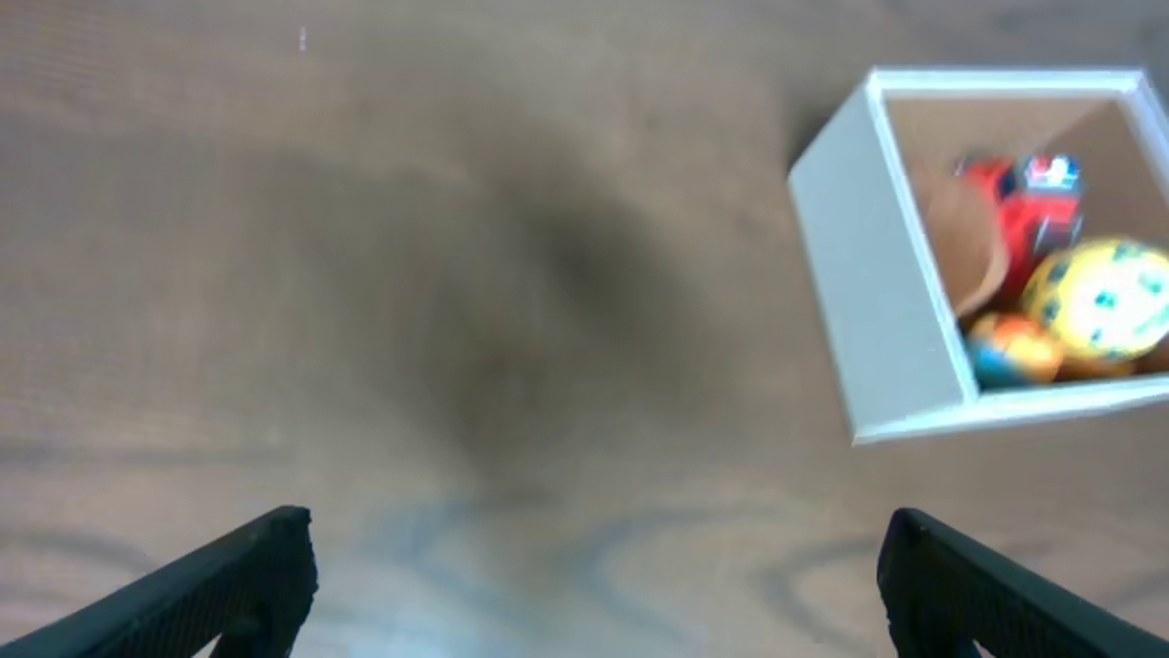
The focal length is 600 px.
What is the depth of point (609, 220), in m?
0.386
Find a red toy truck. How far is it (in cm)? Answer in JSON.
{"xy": [1029, 183], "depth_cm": 35.5}
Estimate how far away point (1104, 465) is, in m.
0.383
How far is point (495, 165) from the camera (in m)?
0.386
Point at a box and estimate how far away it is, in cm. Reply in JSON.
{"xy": [926, 116], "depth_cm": 36.5}
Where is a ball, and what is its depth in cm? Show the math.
Pixel: (1093, 298)
Opposite edges: (1094, 240), (1094, 357)
Apparent span = 357 - 240 = 117 px
Actual span ≈ 6.3 cm
Depth = focal length · actual span / apparent span = 600 · 6.3 / 117 = 32.3 cm
